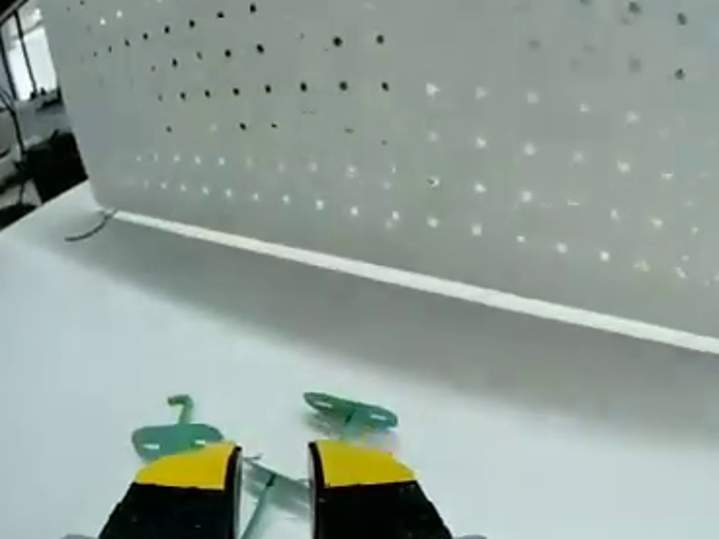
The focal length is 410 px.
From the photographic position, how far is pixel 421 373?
0.21 metres

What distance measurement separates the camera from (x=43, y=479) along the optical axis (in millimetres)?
144

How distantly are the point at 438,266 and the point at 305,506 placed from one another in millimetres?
160

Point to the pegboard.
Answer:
(503, 41)

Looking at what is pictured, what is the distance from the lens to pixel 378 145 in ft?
0.74

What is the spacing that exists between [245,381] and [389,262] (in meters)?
0.12

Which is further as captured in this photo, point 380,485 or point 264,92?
point 264,92

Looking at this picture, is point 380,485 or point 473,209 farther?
point 473,209

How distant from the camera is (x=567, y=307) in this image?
23.1 cm

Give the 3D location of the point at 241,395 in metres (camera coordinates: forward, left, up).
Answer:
(0.201, 0.059, -0.066)

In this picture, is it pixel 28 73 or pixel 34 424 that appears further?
pixel 28 73

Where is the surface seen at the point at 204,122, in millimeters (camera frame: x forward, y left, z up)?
(265, 107, 106)

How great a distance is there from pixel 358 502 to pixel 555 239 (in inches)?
7.21

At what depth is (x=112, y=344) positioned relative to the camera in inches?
9.10

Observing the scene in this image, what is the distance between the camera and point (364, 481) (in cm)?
8.8

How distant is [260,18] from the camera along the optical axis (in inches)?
7.98

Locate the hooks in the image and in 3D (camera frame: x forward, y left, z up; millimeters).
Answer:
(268, 485), at (157, 35, -93)

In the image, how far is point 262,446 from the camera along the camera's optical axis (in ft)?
0.58

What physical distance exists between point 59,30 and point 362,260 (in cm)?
35.5
